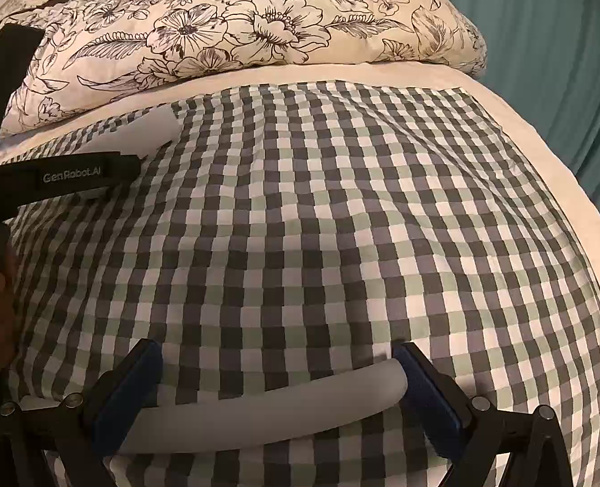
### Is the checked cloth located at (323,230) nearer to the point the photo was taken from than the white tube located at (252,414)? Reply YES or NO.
NO

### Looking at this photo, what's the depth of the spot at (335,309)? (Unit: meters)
I'd estimate 0.120m.

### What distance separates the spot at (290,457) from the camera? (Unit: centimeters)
Close to 8.0cm.

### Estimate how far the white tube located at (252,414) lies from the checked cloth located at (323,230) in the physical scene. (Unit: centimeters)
Approximately 9.6cm.

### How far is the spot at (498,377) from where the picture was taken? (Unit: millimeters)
It's roughly 93mm from the lens.

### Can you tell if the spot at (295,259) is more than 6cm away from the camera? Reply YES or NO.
YES

